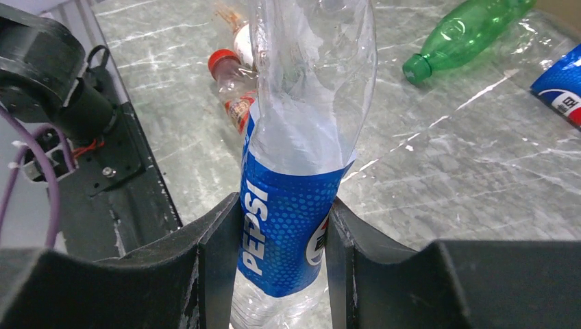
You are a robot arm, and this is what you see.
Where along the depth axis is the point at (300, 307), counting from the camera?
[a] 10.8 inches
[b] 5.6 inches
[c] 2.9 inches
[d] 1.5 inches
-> [a]
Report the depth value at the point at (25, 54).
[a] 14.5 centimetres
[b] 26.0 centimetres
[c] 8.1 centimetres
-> [b]
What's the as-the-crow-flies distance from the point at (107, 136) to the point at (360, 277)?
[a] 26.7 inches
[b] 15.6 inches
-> [b]
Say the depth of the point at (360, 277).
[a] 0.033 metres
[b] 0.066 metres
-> [b]
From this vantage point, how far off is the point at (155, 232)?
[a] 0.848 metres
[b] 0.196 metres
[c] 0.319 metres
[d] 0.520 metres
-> [c]
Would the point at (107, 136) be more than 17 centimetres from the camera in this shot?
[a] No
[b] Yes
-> [b]
